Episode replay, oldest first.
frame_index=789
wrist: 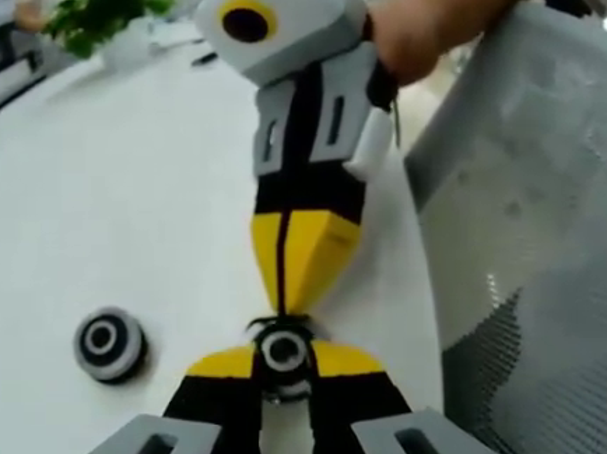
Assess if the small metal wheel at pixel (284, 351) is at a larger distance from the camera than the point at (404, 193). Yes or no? no
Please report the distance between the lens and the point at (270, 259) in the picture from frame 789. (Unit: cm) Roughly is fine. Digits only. 13
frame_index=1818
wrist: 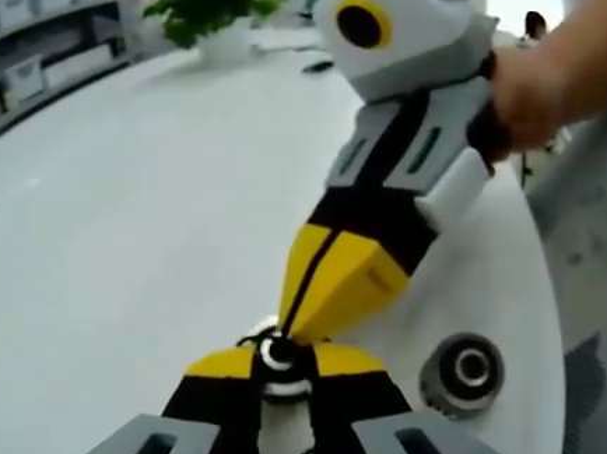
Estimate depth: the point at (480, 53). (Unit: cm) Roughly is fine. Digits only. 10
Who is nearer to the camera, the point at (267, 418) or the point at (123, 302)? point at (267, 418)
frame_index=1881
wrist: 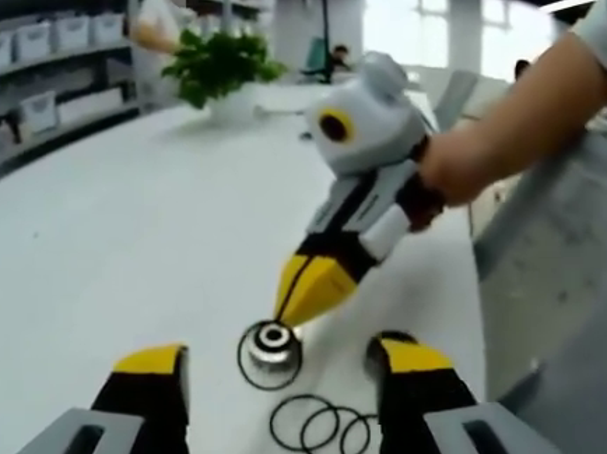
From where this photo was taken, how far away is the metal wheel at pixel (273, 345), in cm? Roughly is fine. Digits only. 20
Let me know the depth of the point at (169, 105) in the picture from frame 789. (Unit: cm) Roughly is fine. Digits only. 36
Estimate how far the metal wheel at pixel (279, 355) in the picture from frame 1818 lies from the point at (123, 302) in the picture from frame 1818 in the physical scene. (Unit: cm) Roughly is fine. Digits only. 11
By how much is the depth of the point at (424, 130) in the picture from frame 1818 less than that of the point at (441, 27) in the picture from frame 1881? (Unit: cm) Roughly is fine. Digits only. 339
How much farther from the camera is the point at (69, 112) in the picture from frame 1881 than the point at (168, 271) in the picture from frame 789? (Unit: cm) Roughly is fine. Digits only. 145
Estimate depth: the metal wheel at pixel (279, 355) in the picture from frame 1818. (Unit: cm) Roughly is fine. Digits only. 12
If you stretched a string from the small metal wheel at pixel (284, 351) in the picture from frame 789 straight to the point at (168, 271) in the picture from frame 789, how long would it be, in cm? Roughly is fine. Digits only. 9
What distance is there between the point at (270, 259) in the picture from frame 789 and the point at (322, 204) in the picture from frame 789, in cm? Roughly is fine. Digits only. 3
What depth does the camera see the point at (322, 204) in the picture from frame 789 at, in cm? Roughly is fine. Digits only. 12
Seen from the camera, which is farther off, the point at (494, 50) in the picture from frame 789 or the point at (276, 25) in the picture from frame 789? point at (494, 50) in the picture from frame 789
